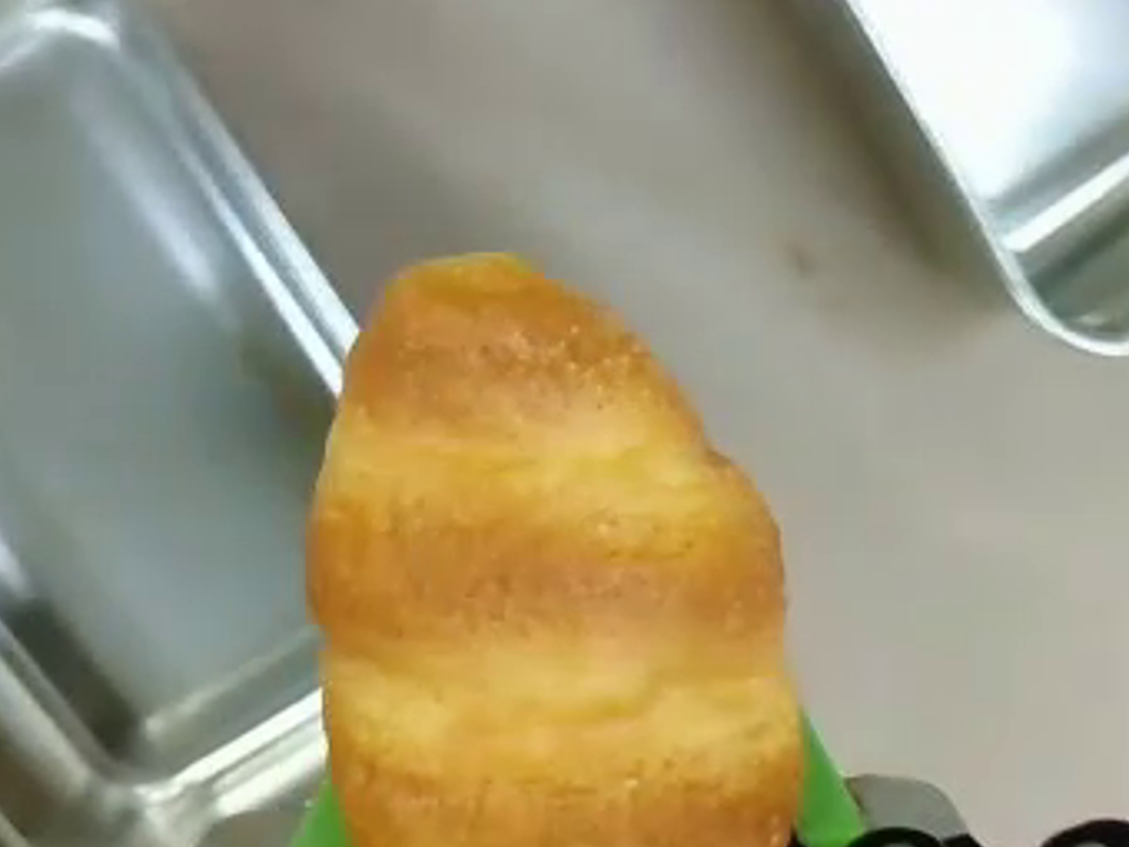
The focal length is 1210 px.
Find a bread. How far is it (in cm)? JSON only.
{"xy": [556, 652], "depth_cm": 10.0}
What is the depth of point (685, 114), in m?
0.260
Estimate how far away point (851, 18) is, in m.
0.213
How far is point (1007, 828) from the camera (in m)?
0.306
